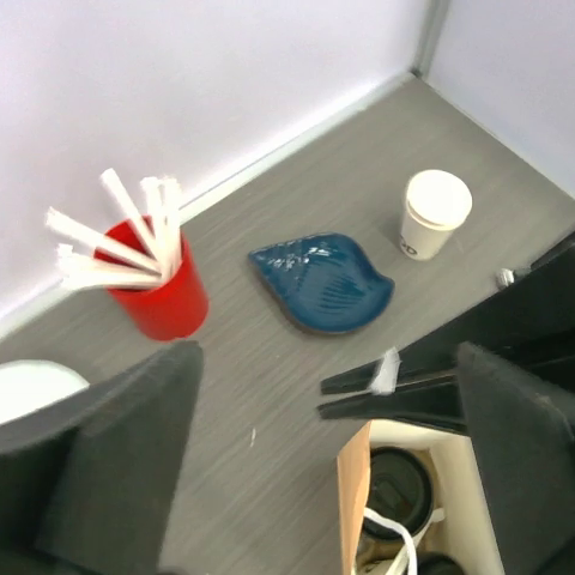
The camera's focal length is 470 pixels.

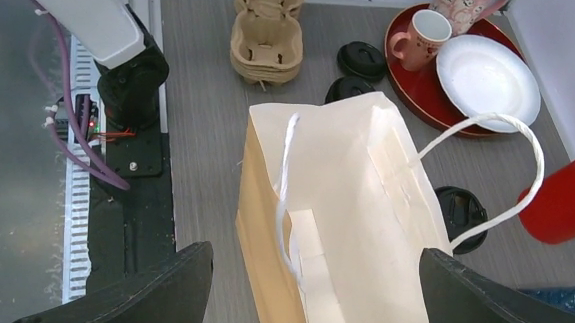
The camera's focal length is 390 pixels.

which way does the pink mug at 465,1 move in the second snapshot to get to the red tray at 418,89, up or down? down
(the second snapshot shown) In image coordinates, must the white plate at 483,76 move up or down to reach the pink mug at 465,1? up
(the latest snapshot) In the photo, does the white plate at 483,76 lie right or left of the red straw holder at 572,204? left
